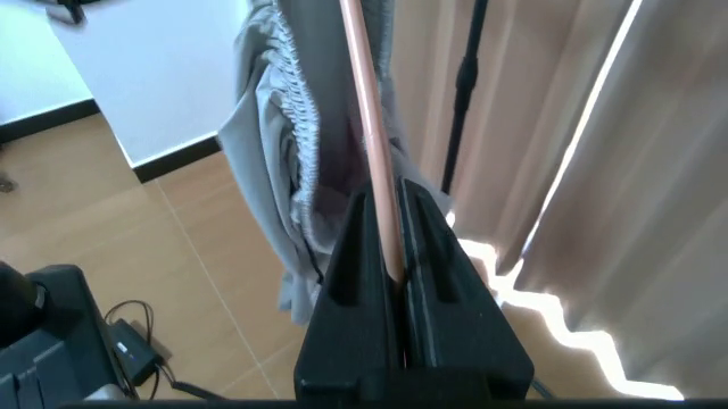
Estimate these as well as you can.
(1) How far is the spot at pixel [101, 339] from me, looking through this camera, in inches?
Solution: 16.7 inches
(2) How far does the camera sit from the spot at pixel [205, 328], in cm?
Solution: 116.9 centimeters
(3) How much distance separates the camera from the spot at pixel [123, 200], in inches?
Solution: 62.4 inches
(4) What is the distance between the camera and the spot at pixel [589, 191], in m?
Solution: 0.821 meters
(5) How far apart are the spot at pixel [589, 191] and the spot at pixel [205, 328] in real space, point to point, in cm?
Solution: 115.0 centimeters
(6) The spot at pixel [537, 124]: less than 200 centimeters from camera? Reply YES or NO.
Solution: YES
